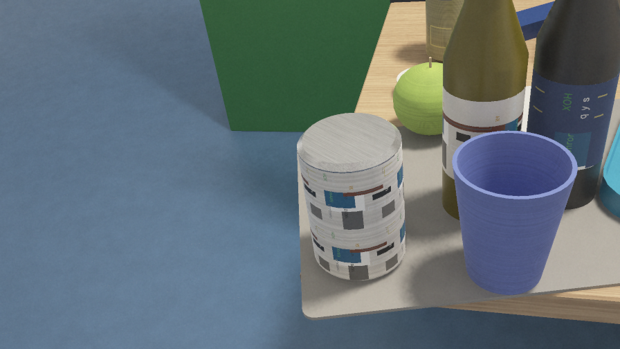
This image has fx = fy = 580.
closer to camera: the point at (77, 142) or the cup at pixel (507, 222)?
the cup at pixel (507, 222)

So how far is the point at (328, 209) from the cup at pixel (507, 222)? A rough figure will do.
around 12 cm

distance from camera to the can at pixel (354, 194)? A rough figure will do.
around 39 cm

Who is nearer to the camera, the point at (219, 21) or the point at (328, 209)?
the point at (328, 209)

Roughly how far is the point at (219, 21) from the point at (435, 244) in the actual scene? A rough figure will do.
around 150 cm

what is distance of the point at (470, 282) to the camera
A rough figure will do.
around 43 cm

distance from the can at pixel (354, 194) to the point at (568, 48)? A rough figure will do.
around 18 cm

